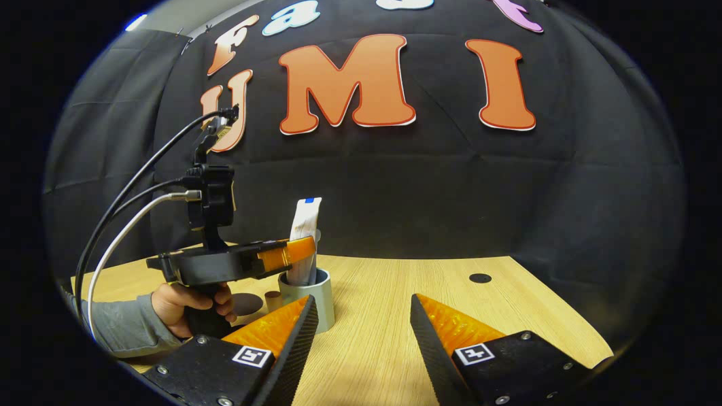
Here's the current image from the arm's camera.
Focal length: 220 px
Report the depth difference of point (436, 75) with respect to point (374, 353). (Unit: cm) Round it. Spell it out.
sixteen centimetres

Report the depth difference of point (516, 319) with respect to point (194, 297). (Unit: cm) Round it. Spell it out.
nine centimetres

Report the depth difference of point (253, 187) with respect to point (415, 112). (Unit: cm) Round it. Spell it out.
nineteen centimetres

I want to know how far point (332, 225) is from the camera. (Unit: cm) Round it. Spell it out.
sixty-one centimetres

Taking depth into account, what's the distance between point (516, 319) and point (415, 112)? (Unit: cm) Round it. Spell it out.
fifty-three centimetres

